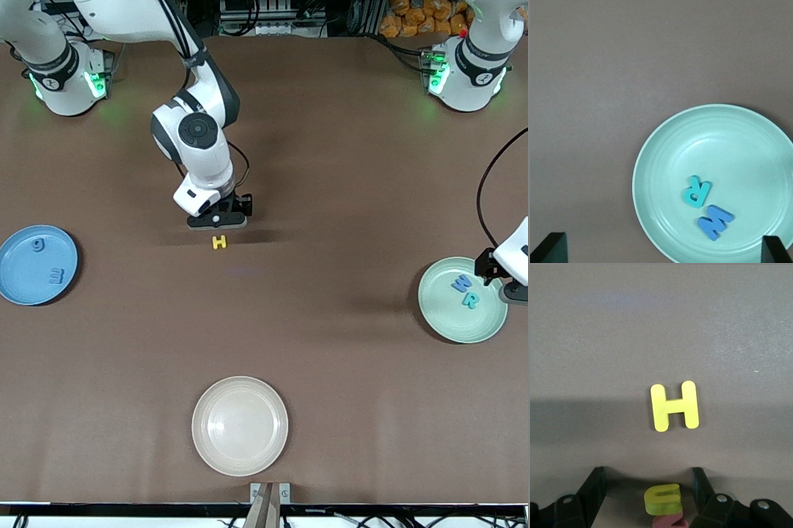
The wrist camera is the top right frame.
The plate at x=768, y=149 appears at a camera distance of 366 millimetres.
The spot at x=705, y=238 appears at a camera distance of 399 millimetres.
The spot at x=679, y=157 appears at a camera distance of 398 millimetres.
